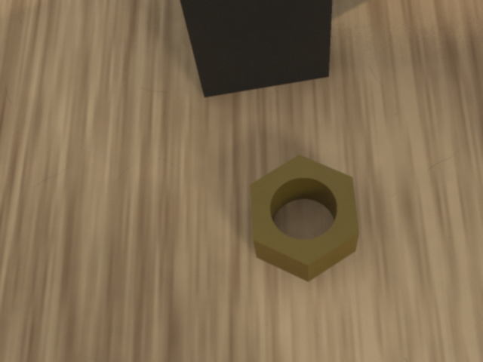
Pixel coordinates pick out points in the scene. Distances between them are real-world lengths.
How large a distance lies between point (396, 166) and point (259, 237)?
6.9 cm

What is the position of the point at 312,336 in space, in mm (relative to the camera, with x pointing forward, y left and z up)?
(268, -26, -58)

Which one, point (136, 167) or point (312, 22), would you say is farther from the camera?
point (136, 167)

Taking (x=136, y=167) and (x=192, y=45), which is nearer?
(x=192, y=45)

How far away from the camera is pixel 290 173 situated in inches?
10.78

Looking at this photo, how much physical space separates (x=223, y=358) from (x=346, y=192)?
7.6 cm

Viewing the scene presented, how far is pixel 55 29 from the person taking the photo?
1.107 feet

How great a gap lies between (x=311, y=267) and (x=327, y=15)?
0.095m

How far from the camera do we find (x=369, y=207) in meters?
0.287

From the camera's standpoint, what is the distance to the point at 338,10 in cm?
32.8

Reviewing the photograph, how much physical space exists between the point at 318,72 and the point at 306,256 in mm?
89

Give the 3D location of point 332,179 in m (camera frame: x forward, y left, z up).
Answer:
(0.271, -0.034, 0.000)

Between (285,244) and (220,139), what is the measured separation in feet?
0.211

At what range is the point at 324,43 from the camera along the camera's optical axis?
29.0 centimetres

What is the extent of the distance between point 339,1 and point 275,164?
8.7 centimetres

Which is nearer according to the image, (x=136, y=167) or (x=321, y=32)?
(x=321, y=32)

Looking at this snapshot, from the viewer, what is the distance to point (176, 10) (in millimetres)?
336

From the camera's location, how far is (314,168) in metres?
0.274

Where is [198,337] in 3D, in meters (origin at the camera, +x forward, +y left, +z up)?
(0.272, 0.016, -0.059)

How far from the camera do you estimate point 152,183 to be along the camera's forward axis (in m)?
0.300

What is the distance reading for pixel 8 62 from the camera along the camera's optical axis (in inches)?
13.06
